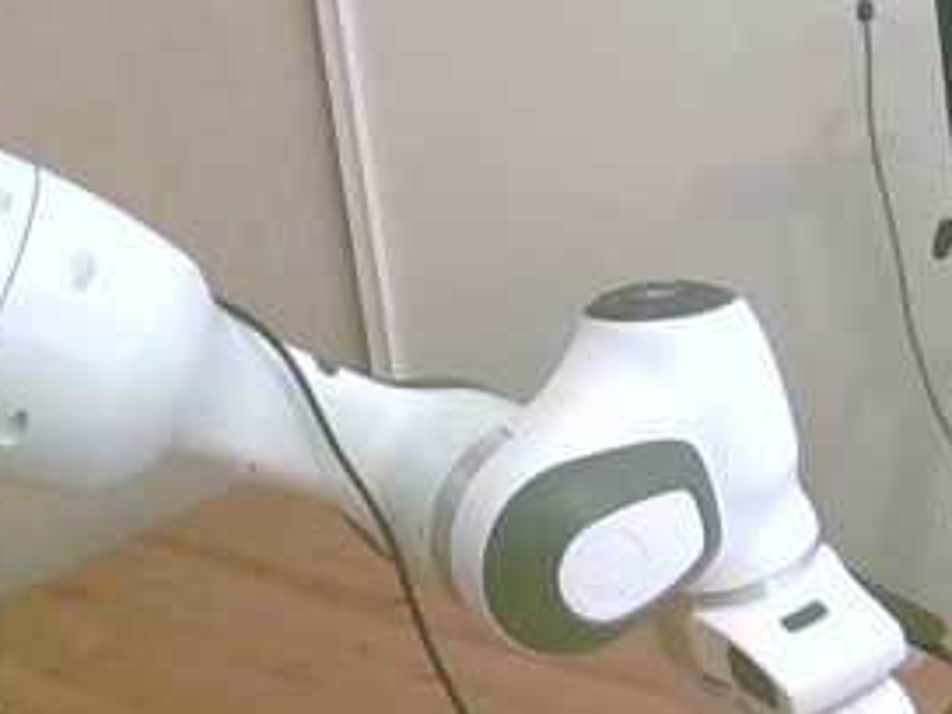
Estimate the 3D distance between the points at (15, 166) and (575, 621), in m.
0.274
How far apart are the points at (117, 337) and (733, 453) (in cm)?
27.2
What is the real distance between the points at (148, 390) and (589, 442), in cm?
19.0
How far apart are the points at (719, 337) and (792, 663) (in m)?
0.141
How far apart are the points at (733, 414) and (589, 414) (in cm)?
6.4
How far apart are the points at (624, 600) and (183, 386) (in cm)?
20.2
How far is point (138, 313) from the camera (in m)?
0.449
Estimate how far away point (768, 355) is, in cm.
59.3
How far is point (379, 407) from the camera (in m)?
0.636
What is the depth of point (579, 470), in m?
0.548
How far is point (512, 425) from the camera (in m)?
0.584
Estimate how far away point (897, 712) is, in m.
0.581
